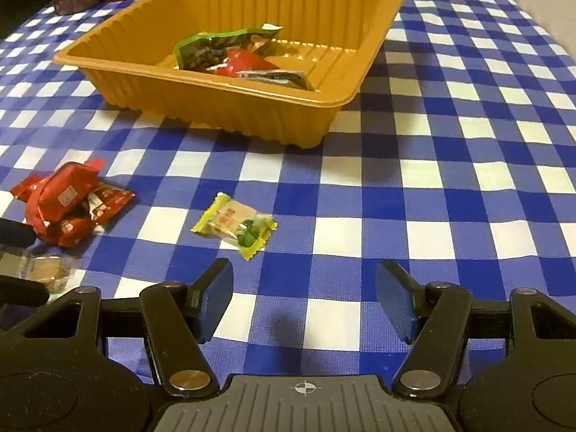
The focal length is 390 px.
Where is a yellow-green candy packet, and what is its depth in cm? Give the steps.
Location: (231, 220)
Edges: (227, 241), (245, 205)
Apparent size = sqrt((245 - 227)^2 + (241 - 205)^2) = 40 px
True size: about 2.4 cm
Depth = focal length * true size / apparent size = 390 * 2.4 / 40 = 23.4 cm
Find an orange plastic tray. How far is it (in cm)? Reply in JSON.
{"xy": [333, 31], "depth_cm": 38.9}
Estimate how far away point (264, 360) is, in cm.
17.4
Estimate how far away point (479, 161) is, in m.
0.270
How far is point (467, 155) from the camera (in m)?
0.276
